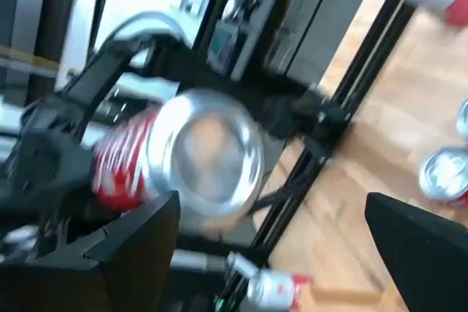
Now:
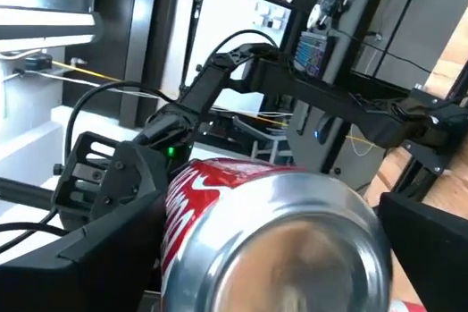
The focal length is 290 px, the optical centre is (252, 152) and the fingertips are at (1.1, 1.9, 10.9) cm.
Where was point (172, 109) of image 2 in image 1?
[55, 102]
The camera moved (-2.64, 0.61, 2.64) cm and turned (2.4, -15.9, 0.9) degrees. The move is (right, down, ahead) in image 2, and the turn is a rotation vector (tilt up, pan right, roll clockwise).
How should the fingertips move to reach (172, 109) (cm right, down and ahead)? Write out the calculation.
Same point in image 1: (55, 102)
Lens distortion: small, but the shift is too small to rely on once the turn is undone
Depth by eye ≈ 34.4 cm
Right of the camera = (x - centre x) × depth / focal length = (172 - 252) × 34.4 / 290 = -9.5 cm
Down from the camera = (y - centre y) × depth / focal length = (109 - 152) × 34.4 / 290 = -5.1 cm
Offset = (right, down, depth) - fingertips = (-9.5, -5.1, 34.4) - (1.1, 1.9, 10.9) = (-10.6, -7.0, 23.5) cm
Between the fingers? no
